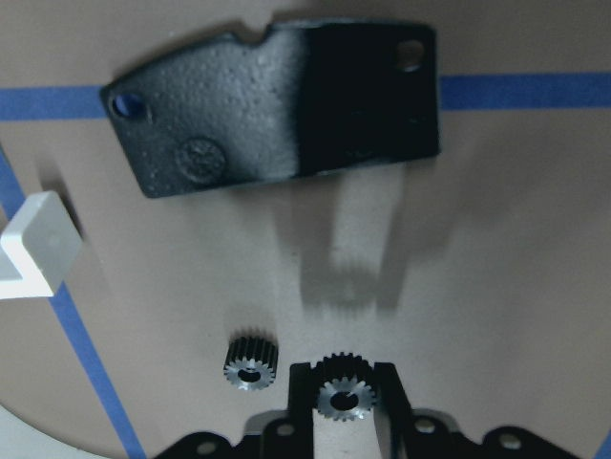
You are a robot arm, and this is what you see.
Estimate depth: the small dark bearing gear at (344, 398).
A: 14.9 cm B: 4.2 cm C: 7.9 cm D: 2.2 cm
Answer:
A
Estimate depth: the flat black plate at (287, 106).
A: 11.8 cm B: 6.5 cm
Answer:
A
Estimate depth: the spot at (77, 207).
A: 23.9 cm B: 37.8 cm C: 15.1 cm D: 9.5 cm
Answer:
C
Estimate depth: the spot at (127, 115).
A: 12.3 cm B: 21.1 cm
Answer:
A
Estimate depth: the spot at (496, 260).
A: 32.3 cm B: 15.6 cm
Answer:
B
Estimate depth: the spot at (311, 234).
A: 7.2 cm B: 1.6 cm C: 15.3 cm D: 3.4 cm
Answer:
C
